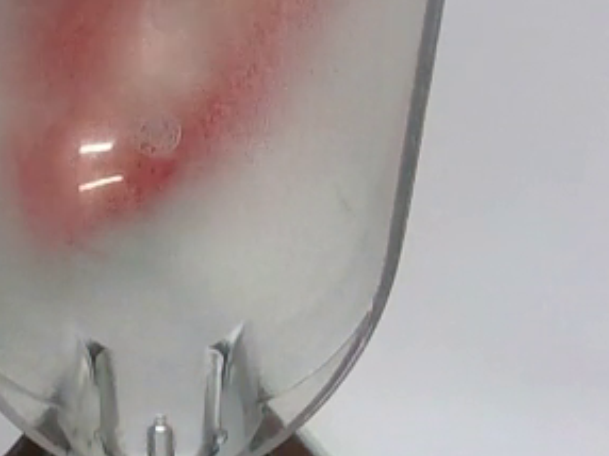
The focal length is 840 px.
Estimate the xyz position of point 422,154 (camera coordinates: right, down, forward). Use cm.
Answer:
(8.9, -5.6, 67.7)

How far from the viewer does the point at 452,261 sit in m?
0.69

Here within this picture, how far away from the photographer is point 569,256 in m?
0.64

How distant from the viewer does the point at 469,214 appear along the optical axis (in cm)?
67.2

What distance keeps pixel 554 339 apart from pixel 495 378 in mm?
63

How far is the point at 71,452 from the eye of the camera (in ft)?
0.34

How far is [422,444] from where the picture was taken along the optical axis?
76.0 centimetres

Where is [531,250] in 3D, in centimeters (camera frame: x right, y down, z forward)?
(16.6, 1.8, 65.4)

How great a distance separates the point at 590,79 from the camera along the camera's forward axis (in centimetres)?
59.7

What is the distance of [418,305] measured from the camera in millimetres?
721

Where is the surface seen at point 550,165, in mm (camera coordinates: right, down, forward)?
(171, -43, 628)

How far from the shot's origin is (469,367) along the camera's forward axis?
71.2 cm

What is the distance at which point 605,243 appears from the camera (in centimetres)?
62.4
